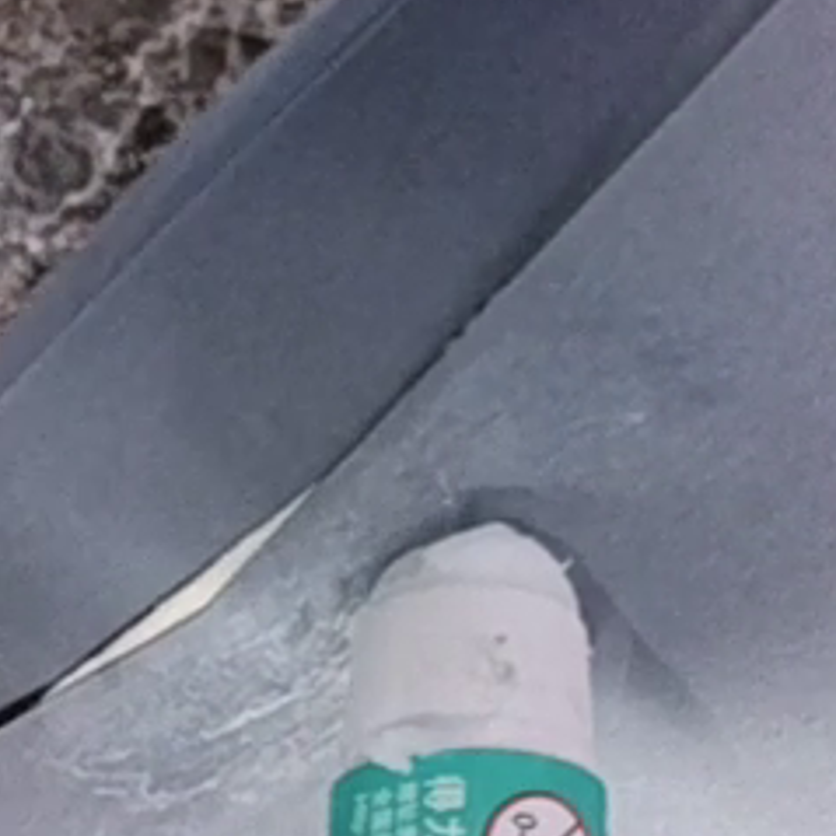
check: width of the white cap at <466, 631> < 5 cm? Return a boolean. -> True
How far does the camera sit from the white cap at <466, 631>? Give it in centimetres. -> 9.5 cm
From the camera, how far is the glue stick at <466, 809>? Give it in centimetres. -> 8.4 cm
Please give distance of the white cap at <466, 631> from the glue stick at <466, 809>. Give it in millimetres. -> 16 mm
